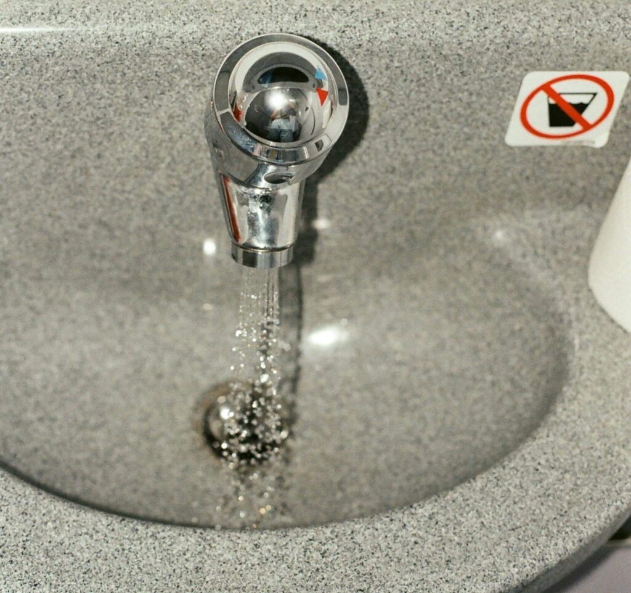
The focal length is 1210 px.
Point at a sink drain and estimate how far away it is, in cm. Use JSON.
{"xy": [244, 421], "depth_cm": 60.0}
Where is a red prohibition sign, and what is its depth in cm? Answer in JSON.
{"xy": [567, 105], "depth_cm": 55.6}
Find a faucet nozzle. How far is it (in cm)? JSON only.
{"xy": [272, 139], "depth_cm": 46.6}
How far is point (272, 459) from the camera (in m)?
0.59
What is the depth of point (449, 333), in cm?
60.7
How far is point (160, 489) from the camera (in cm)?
57.1
